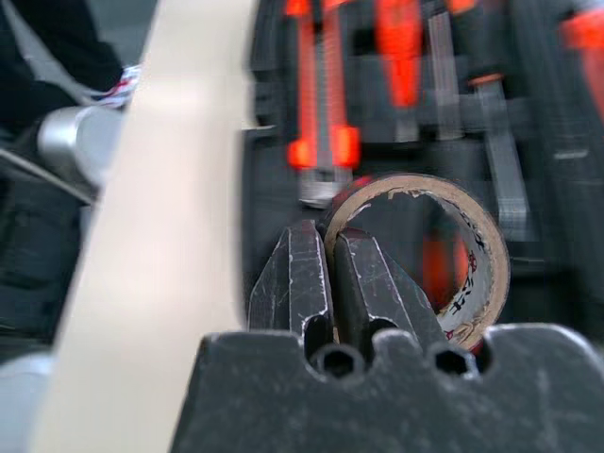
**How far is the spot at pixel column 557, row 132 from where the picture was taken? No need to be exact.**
15 cm

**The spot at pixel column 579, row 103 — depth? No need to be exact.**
15 cm

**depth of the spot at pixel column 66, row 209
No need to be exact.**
32 cm

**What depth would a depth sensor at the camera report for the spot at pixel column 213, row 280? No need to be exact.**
17 cm

